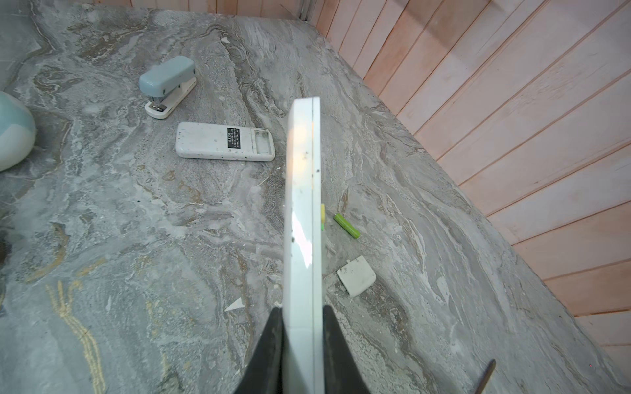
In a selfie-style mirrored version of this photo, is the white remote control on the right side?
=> Yes
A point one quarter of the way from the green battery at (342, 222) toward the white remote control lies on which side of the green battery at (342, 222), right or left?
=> Left
